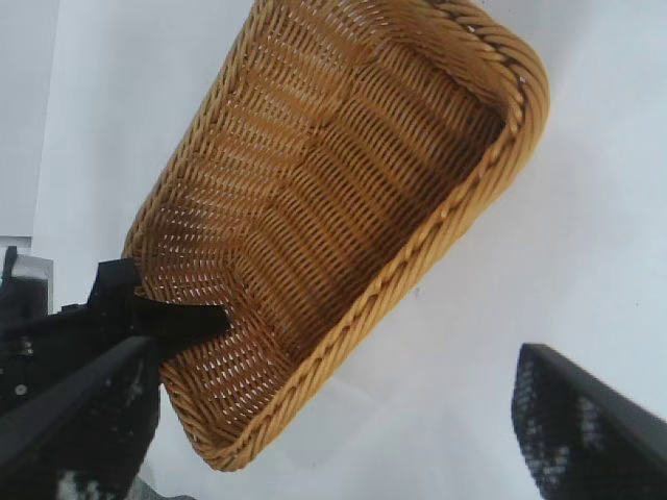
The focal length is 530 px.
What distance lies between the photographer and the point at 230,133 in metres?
0.36

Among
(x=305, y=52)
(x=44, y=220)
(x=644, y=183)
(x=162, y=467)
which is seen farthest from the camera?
(x=44, y=220)

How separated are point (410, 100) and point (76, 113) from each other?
0.47 m

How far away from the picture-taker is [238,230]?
1.363 feet

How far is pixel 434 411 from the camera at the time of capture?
322 millimetres

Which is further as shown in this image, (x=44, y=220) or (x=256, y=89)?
(x=44, y=220)

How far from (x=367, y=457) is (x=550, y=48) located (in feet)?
0.91

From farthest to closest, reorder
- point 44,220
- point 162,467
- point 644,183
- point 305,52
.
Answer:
point 44,220 → point 162,467 → point 305,52 → point 644,183

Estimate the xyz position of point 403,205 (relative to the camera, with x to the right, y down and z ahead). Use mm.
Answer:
(47, -24, 332)

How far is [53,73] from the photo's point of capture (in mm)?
669

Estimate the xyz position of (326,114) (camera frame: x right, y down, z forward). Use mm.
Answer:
(-2, -92, 370)

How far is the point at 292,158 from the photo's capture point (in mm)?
389

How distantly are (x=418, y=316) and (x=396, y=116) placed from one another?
128mm

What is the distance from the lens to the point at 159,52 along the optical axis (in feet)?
1.69

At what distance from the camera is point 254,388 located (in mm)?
354

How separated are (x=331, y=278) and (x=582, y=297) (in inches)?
6.40

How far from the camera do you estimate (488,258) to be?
0.30m

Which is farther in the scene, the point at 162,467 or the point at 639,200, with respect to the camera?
the point at 162,467

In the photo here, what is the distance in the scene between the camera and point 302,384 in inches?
10.38

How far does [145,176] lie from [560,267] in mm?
411

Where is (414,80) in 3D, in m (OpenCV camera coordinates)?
(0.053, -0.102, 0.327)

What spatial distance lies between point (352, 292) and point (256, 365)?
0.09 metres
